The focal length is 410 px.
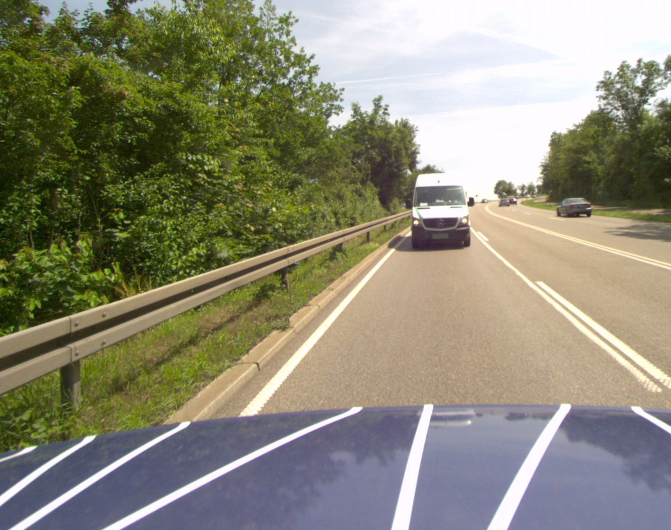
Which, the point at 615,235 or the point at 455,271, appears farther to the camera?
the point at 615,235

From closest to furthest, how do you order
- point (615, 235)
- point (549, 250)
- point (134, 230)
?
point (134, 230), point (549, 250), point (615, 235)

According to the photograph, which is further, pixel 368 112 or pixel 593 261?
pixel 368 112

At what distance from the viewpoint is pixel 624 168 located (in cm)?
3684

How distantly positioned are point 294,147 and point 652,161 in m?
35.4

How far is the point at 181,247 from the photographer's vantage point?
25.3 feet

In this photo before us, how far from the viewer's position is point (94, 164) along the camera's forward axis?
21.7 ft

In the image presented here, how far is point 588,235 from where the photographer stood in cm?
1463

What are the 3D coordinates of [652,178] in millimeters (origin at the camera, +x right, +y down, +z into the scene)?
(31042, -8106, 33383)

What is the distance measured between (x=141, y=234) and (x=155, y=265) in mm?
503

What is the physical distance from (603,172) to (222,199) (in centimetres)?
5211

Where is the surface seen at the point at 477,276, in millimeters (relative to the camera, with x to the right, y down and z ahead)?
(3124, 272, 8551)

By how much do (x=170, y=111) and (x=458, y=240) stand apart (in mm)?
8824

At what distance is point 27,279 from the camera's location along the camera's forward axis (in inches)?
210

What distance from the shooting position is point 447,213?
510 inches

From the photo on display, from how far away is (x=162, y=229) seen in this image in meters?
6.71

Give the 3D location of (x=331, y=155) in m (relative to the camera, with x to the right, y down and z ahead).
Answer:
(-0.06, -5.01, 18.58)

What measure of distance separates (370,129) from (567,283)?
91.9 feet

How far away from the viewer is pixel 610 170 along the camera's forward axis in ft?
145

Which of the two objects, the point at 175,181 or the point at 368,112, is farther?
the point at 368,112

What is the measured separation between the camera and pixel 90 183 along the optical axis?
7.06 metres

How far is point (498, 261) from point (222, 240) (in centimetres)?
665

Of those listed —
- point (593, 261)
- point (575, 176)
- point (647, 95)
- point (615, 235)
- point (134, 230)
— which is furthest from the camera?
point (575, 176)
